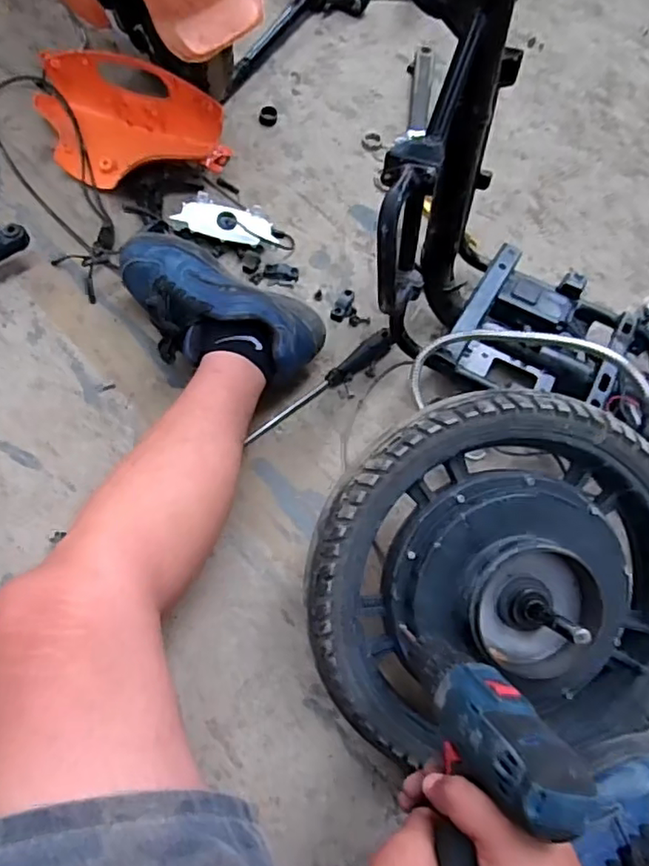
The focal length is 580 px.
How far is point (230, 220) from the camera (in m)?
0.825
